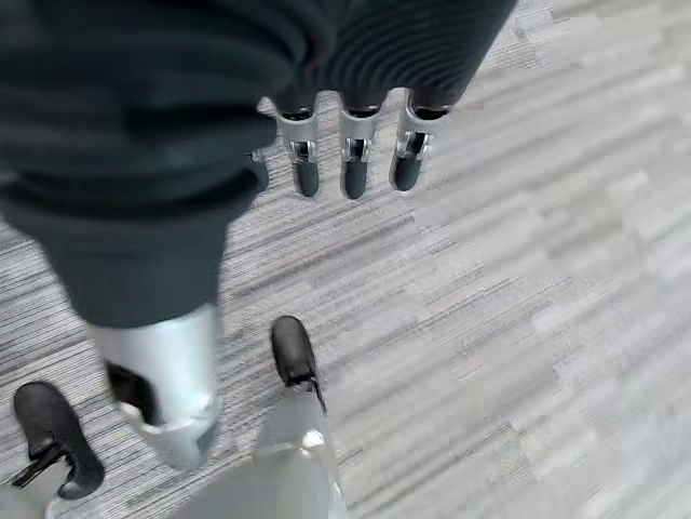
| the spot at (556, 479) distance from lens | 22.6 inches. |
| true distance the spot at (364, 380) to the spot at (377, 207) | 11.9 inches. |
| the spot at (481, 482) depth (from camera) | 22.1 inches. |
| the spot at (597, 454)–the spot at (651, 278) distance | 13.7 inches. |
